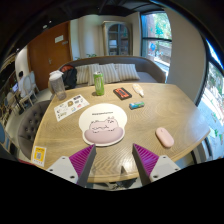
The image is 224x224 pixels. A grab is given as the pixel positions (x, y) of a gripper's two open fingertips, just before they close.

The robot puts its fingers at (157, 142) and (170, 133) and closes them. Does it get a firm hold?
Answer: Yes

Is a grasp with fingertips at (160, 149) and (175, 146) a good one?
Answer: No

